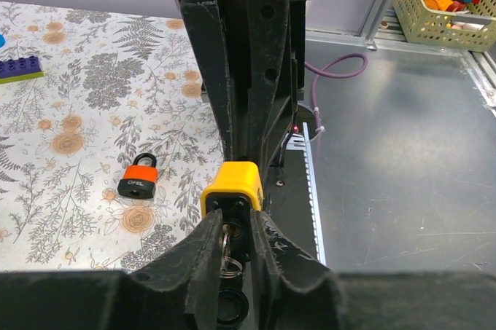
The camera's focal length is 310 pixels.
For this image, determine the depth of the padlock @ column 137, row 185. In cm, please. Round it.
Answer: 40 cm
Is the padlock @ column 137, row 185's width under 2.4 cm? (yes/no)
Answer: No
